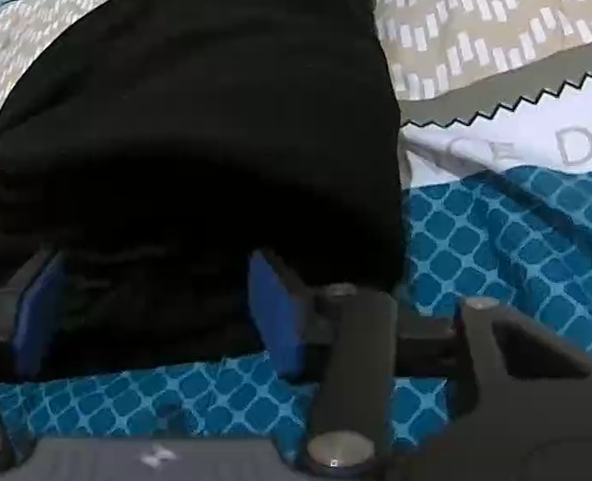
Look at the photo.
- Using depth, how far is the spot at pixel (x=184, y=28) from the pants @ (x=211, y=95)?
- 73 mm
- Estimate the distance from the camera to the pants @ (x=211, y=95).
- 192 mm
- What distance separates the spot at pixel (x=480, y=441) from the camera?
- 64 mm
